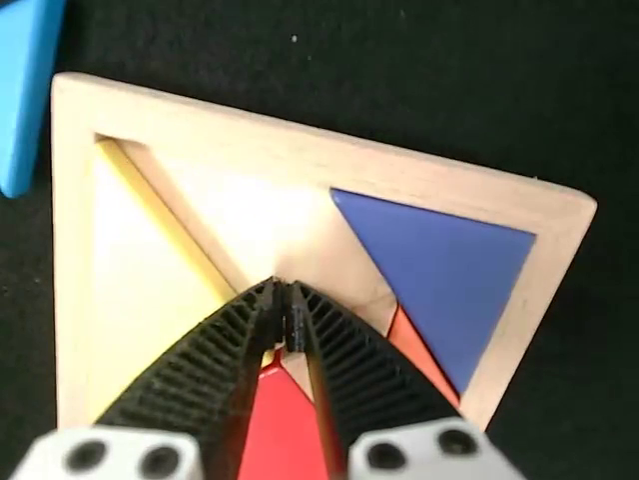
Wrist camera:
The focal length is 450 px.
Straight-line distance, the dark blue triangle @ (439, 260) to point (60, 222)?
91mm
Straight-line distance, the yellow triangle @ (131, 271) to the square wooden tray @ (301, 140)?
54mm
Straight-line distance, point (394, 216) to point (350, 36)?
40mm
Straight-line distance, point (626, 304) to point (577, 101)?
56mm
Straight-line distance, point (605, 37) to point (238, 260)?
96mm
